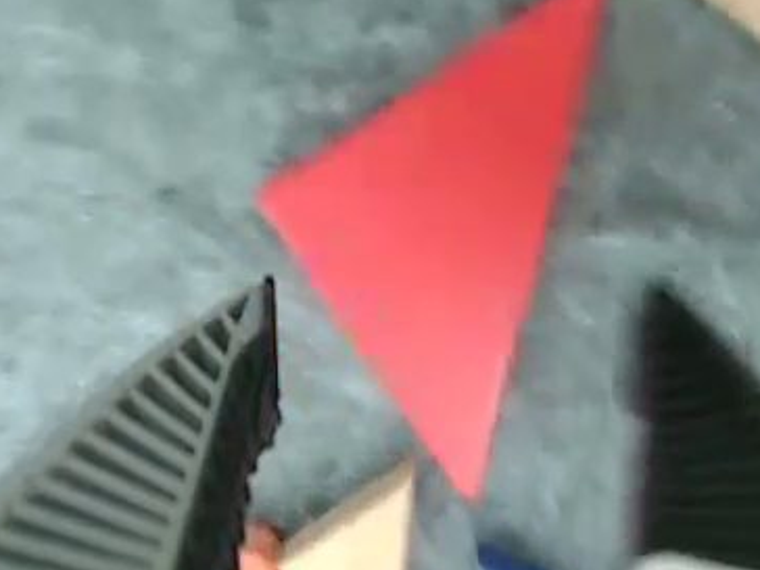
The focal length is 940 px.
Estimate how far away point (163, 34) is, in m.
0.17
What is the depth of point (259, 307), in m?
0.12
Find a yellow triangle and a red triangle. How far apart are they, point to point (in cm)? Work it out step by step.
Yellow triangle: pixel (343, 562), depth ≈ 17.8 cm
Red triangle: pixel (416, 220), depth ≈ 16.0 cm
Offset across the image ≈ 6.6 cm
Depth offset = 17.8 - 16.0 = 1.8 cm
Straight-line distance = √(offset across the image² + depth offset²) = √(6.6² + 1.8²) = 6.8 cm
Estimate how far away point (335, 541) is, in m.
0.18
